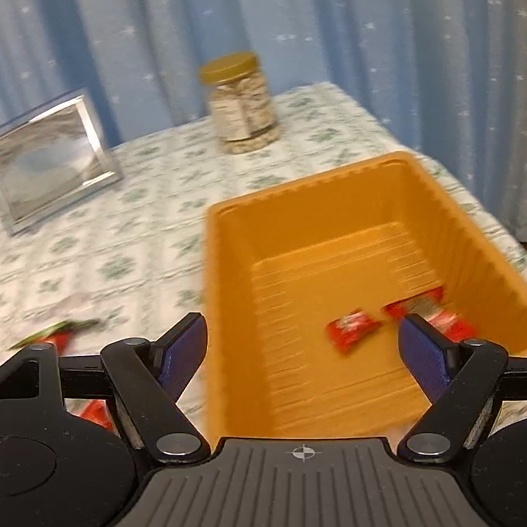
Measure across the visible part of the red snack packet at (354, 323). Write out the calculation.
Physical size ≈ 3.4 cm
Edge pixels: (333, 341), (366, 314)
Size in pixels = √((366 − 333)² + (341 − 314)²) = 43 px
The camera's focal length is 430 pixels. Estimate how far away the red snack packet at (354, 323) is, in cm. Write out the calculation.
Depth = focal length × physical size ÷ size in pixels = 430 × 3.4 ÷ 43 = 34.0 cm
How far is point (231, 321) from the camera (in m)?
0.32
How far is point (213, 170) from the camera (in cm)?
63.3
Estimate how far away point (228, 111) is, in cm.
62.6
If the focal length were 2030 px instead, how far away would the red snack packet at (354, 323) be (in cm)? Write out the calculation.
Depth = focal length × physical size ÷ size in pixels = 2030 × 3.4 ÷ 43 = 160.5 cm
